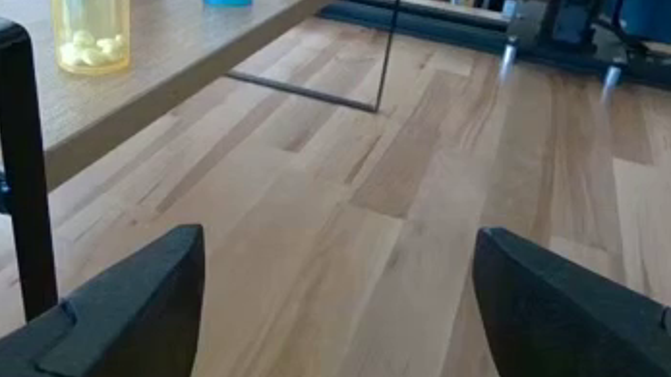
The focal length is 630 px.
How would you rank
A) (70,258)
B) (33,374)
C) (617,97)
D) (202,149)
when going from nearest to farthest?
1. (33,374)
2. (70,258)
3. (202,149)
4. (617,97)

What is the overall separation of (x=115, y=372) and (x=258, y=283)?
0.277 meters

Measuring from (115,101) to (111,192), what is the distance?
233 mm

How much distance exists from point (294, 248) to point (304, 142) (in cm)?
13.2

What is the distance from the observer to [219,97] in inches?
20.82

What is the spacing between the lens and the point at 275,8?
0.890 feet

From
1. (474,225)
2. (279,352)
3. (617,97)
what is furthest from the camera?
(617,97)

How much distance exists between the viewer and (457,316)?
13.34 inches

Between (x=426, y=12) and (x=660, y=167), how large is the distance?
35.0 cm

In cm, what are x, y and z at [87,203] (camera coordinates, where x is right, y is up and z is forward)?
(-15.2, -0.9, 37.6)

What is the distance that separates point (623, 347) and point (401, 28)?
703 millimetres

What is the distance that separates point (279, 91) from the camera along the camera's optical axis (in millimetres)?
557

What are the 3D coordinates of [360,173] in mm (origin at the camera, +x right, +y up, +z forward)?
(17, 12, 452)

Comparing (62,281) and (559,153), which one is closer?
(62,281)

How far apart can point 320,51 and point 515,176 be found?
27.6 cm

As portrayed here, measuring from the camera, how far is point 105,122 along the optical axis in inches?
6.47

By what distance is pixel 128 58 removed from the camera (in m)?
0.197

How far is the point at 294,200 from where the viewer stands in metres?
0.411

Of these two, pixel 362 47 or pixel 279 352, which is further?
pixel 362 47

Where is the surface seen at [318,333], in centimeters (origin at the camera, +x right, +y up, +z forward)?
(-0.9, -7.1, 31.4)

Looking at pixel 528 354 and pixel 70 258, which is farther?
pixel 70 258

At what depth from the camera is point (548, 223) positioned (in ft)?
1.398

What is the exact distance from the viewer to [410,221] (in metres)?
0.407
